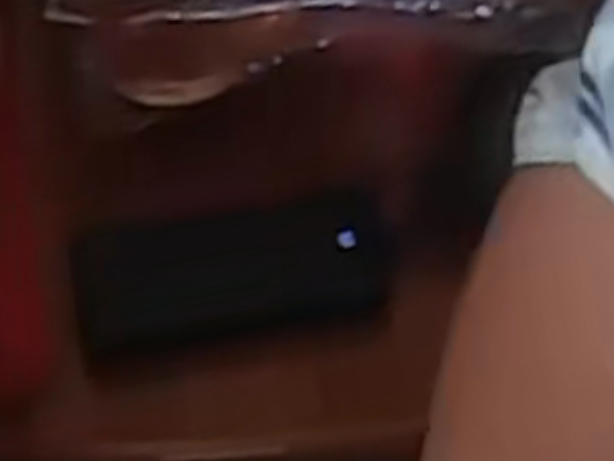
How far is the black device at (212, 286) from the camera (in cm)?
81.4
